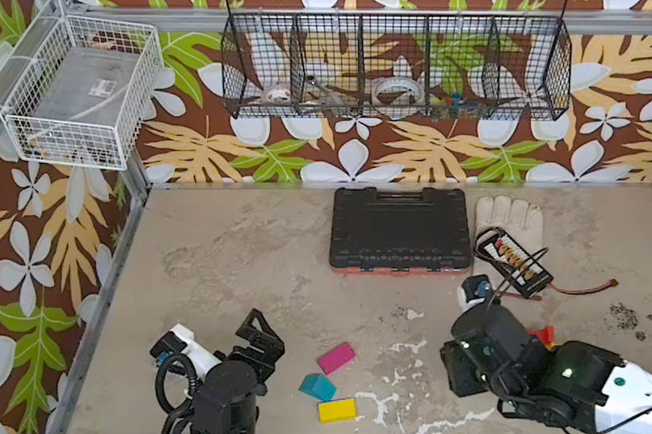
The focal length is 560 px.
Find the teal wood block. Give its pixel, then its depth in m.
(317, 386), 0.914 m
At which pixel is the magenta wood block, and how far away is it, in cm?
(343, 355), 97.0 cm
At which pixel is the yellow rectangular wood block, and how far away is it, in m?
(328, 411), 0.907 m
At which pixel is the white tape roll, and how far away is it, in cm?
(394, 90), 100.6 cm
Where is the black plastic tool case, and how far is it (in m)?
(426, 231), 1.098 m
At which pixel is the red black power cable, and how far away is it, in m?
(613, 281), 1.070 m
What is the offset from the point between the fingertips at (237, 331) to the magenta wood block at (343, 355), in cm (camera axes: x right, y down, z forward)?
14.6, 6.4, 14.3
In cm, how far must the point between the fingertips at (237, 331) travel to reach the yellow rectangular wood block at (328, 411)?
20.6
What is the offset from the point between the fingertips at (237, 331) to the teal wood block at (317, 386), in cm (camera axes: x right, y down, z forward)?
10.9, 10.3, 8.8
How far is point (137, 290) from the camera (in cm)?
107.8
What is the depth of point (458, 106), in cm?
97.1
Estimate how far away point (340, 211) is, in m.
1.133
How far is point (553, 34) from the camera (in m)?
0.947
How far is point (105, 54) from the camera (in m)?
0.953
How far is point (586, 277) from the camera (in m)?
1.088
